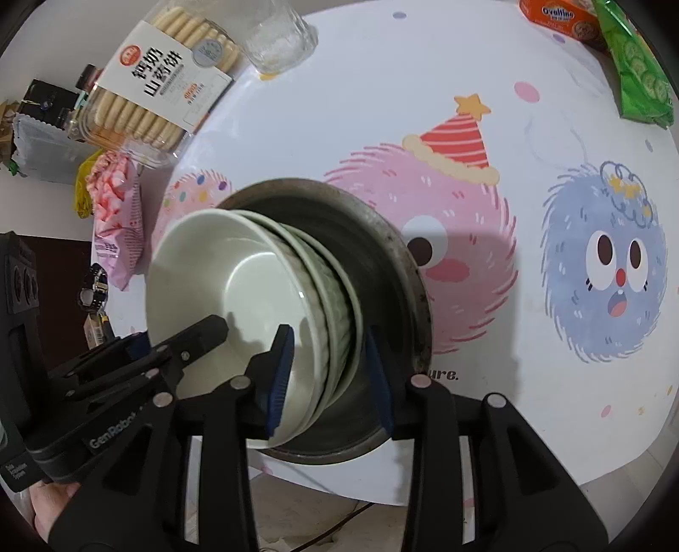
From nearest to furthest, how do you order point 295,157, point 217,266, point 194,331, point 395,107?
point 194,331
point 217,266
point 395,107
point 295,157

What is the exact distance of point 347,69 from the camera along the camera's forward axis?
19.6 centimetres

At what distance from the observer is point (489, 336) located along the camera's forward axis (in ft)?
0.500

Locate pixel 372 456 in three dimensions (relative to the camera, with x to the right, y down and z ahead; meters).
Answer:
(0.038, 0.163, 0.178)

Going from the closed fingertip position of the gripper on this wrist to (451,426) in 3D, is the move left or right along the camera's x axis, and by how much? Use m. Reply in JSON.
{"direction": "right", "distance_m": 0.033}

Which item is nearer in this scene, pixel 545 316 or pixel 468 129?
pixel 545 316

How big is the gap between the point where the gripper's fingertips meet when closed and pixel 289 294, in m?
0.036

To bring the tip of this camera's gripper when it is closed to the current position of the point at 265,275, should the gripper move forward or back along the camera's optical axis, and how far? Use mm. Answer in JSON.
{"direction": "forward", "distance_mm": 24}

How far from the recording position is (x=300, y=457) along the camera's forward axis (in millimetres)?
138

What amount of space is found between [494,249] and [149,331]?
0.231 metres

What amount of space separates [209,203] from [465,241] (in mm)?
240

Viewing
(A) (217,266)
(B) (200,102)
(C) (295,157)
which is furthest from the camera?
(B) (200,102)

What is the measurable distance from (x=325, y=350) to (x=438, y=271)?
0.108 meters

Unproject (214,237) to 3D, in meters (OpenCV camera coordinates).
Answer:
(-0.062, -0.016, 0.134)

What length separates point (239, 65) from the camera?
0.241 metres

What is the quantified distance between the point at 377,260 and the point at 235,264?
0.286 ft

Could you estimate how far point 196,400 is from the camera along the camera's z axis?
2.76 inches

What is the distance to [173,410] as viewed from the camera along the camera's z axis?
2.35 inches

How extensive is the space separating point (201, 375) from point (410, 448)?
0.556 ft

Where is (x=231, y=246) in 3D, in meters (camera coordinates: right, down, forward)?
(-0.057, -0.012, 0.145)

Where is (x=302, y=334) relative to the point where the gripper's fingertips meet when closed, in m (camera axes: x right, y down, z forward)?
(-0.015, 0.001, 0.013)

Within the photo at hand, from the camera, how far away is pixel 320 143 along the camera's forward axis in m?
0.203

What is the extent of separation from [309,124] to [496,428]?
241mm

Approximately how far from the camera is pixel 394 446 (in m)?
0.172

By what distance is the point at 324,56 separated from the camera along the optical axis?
206mm

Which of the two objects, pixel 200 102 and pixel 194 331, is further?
pixel 200 102

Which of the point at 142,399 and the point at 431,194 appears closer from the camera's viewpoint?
the point at 142,399
